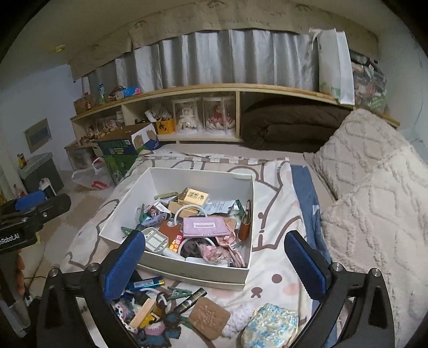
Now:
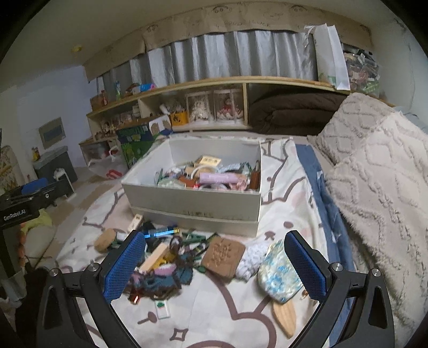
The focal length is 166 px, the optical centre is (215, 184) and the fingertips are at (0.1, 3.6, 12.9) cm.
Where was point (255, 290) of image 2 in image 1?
[239, 345]
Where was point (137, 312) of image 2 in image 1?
out of view
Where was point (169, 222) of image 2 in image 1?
[154, 273]
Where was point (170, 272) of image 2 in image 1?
[159, 332]
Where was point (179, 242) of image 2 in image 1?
[166, 300]
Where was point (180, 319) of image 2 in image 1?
out of view
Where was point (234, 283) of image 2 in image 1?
[220, 338]
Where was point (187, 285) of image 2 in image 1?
[176, 339]
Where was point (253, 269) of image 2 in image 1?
[237, 331]
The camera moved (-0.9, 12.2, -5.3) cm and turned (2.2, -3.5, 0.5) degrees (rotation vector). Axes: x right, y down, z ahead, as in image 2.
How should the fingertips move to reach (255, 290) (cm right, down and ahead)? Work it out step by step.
In image 1: (239, 345)
Lens distortion: too large to triangulate
Estimated depth ≈ 22.7 cm
Right of the camera ≈ 6.6 cm
Down from the camera ≈ 17.4 cm
Offset = (right, down, depth) − fingertips = (6.6, 17.4, 22.7) − (0.1, 3.6, 12.9) = (6.5, 13.8, 9.8) cm
Would the fingertips close on that exact spot? no
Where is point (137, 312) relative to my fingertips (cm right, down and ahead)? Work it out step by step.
In image 1: out of view, so can't triangulate
Estimated depth ≈ 19.4 cm
Right of the camera ≈ -13.4 cm
Down from the camera ≈ 21.9 cm
Offset = (right, down, depth) − fingertips = (-13.4, 21.9, 19.4) − (0.1, 3.6, 12.9) = (-13.5, 18.3, 6.5) cm
Would the fingertips close on that exact spot? no
